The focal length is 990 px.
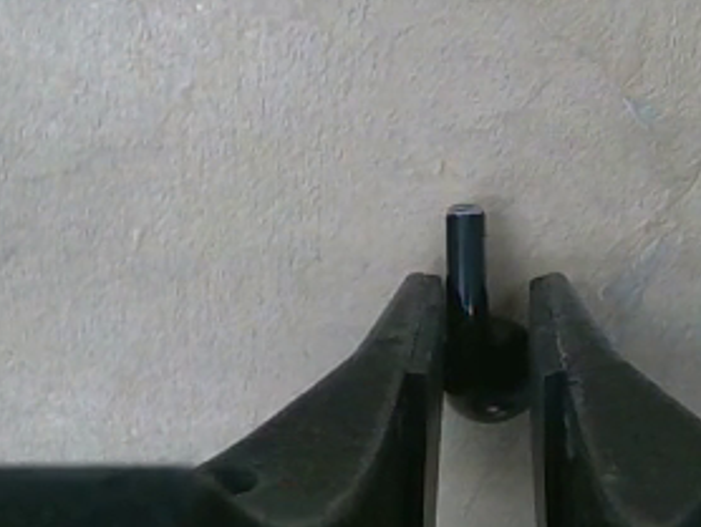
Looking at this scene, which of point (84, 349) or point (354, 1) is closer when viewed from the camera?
point (354, 1)

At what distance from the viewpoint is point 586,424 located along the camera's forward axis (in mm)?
87

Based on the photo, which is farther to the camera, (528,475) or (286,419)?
(528,475)

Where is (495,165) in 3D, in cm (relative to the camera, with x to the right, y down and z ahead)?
(2.2, -1.5, 14.8)

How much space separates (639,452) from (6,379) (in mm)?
121

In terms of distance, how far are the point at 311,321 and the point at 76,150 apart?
0.045 meters

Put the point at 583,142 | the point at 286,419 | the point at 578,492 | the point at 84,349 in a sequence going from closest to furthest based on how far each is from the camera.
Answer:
the point at 578,492, the point at 286,419, the point at 583,142, the point at 84,349

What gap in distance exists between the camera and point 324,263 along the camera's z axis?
157 mm

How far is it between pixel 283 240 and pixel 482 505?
0.175ft

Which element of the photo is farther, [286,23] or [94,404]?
[94,404]

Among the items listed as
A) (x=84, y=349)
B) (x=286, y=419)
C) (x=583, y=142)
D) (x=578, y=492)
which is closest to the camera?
(x=578, y=492)

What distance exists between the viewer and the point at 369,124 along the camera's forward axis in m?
0.151

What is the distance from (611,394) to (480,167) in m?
0.061

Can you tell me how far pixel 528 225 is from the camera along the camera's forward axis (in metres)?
0.150

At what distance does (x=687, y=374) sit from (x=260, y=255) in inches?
2.72

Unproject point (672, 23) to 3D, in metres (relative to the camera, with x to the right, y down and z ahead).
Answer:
(0.047, -0.035, 0.138)

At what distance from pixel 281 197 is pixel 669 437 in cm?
8.5

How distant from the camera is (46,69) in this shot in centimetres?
15.8

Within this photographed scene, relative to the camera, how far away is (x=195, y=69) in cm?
15.4

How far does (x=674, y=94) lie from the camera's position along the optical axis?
14.1 centimetres

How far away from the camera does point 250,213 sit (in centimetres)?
15.7

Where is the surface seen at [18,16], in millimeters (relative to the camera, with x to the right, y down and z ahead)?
(-50, -38, 157)

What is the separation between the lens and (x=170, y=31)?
0.502ft
